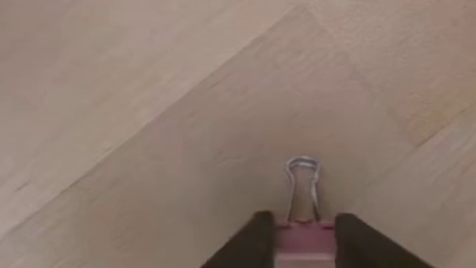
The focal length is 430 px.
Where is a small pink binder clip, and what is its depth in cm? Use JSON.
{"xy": [305, 236], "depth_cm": 9.3}
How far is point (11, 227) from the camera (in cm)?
10.5
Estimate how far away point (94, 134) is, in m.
0.100
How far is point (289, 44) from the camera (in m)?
0.093
